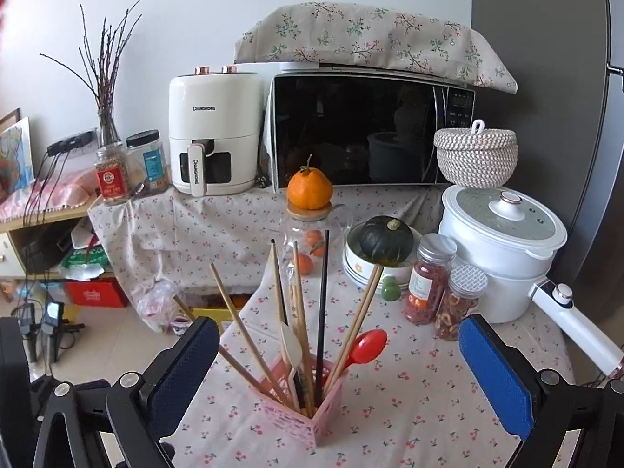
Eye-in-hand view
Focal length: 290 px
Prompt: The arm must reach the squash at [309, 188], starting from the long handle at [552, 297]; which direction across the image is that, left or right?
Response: left

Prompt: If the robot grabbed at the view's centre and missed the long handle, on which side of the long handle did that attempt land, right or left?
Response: left

